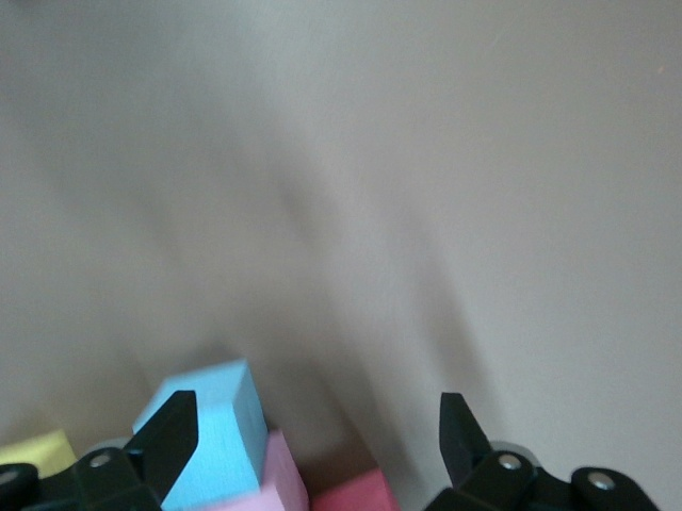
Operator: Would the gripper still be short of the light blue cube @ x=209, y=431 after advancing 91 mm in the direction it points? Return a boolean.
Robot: False
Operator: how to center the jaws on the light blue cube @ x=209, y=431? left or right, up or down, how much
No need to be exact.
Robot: Move the gripper 65 mm left and 40 mm down.
